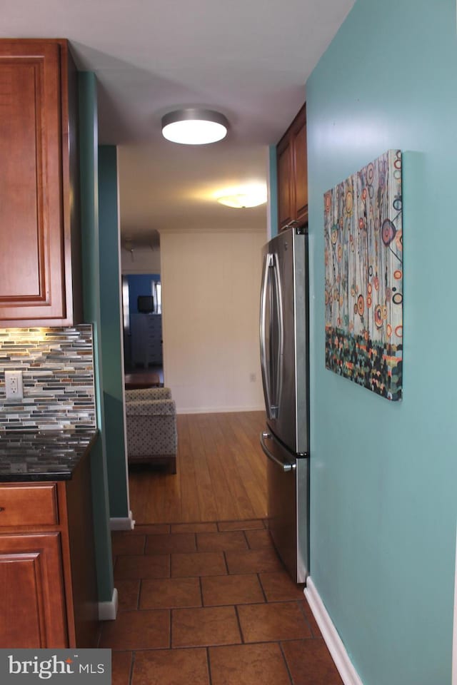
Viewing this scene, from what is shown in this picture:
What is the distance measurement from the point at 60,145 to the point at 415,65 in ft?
4.32

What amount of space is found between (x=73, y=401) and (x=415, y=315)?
1575 mm

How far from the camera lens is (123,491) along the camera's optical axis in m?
3.43

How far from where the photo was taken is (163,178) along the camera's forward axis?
4098 millimetres

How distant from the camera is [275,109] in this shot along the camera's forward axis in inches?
107

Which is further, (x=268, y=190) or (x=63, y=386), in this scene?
(x=268, y=190)

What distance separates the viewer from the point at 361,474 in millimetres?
1832

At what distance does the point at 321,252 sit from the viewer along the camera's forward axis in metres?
2.29

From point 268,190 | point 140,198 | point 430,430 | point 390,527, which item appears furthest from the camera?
point 140,198

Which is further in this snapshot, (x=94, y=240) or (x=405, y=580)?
(x=94, y=240)

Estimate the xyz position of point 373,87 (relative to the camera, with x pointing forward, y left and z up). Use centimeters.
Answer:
(165, -45, 79)

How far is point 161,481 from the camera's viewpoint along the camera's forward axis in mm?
4441

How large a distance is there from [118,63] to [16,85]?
42 cm

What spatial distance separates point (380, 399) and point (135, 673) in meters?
1.47

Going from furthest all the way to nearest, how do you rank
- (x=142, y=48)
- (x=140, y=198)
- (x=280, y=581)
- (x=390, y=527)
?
1. (x=140, y=198)
2. (x=280, y=581)
3. (x=142, y=48)
4. (x=390, y=527)

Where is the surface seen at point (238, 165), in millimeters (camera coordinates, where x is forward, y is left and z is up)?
(3793, -68, 1258)

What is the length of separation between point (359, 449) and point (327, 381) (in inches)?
17.6

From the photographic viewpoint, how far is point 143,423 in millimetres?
4566

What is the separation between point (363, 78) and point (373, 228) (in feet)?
1.76

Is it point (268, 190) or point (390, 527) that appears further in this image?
point (268, 190)

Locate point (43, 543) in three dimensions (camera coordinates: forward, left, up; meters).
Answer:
(1.83, 0.63, -0.69)

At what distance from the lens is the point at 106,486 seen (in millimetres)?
2402

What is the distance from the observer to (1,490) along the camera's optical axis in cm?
181
